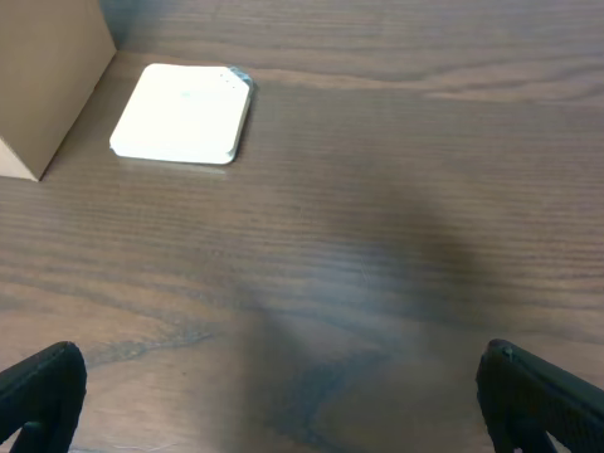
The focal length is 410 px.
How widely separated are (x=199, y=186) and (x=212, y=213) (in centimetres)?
2.1

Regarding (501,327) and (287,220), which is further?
(287,220)

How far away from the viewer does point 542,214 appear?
236mm

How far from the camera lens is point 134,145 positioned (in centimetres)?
24.7

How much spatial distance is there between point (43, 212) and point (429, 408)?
23.1 centimetres

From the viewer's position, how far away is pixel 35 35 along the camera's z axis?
225 mm

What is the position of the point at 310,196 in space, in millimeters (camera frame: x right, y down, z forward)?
(4, -17, 239)

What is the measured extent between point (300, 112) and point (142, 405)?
199mm

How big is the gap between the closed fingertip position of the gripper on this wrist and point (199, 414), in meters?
0.103

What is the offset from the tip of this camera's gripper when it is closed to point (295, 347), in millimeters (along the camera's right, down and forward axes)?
(3, 23, 98)

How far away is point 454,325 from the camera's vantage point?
20.1cm

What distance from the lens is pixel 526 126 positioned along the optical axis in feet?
0.893

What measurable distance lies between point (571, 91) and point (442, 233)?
159mm

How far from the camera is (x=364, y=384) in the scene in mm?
185

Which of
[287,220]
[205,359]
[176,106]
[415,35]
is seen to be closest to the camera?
[205,359]

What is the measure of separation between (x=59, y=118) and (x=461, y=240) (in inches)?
10.14

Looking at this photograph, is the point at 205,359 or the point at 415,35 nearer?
the point at 205,359

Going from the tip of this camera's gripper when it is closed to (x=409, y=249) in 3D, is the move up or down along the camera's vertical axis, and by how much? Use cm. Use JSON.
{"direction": "up", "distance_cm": 2.2}

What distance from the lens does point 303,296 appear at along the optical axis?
0.207m

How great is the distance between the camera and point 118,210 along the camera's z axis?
23.2cm

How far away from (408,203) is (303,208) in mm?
60

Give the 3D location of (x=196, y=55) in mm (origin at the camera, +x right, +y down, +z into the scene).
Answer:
(-81, -132, 309)

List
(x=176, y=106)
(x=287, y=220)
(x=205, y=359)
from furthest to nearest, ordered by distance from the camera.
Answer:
(x=176, y=106)
(x=287, y=220)
(x=205, y=359)

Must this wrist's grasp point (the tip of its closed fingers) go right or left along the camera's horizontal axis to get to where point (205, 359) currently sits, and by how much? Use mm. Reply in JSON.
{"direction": "left", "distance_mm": 39}

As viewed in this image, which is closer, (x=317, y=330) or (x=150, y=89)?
(x=317, y=330)

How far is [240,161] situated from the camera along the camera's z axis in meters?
0.254

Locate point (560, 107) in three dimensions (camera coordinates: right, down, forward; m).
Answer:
(0.173, -0.080, 0.282)
